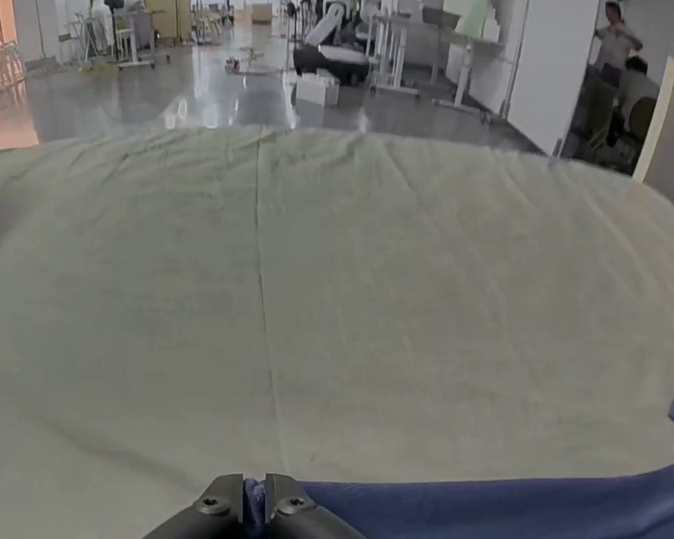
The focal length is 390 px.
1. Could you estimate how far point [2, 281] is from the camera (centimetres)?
29 centimetres
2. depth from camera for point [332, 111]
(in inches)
108 inches
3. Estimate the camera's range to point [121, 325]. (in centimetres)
28 centimetres
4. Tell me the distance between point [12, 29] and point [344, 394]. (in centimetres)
767 centimetres
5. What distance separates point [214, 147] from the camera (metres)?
0.60 metres
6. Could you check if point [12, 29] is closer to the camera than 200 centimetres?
no
